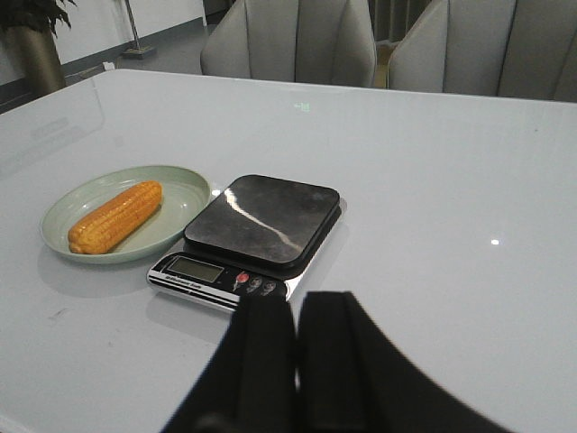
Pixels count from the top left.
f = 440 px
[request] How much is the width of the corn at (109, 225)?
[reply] approximately 1.8 inches
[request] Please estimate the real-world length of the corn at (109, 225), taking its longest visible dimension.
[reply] approximately 4.9 inches
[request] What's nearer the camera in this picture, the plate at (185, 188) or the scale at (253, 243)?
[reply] the scale
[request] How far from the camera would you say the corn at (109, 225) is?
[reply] approximately 19.2 inches
